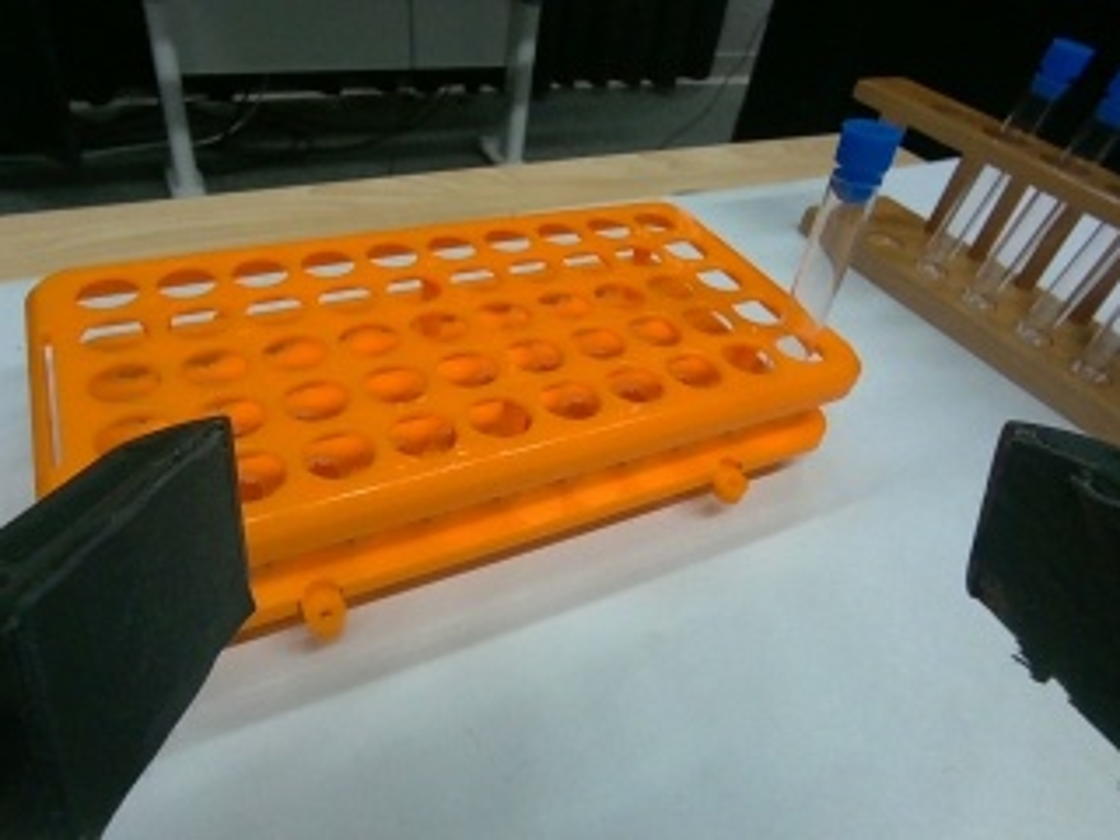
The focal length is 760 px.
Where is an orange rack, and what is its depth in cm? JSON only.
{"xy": [488, 379], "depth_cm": 22.6}
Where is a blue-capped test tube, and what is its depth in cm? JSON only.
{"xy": [866, 134], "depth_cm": 21.1}
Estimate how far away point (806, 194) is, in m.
0.48
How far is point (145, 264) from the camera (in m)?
0.24
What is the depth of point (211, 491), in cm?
8.0
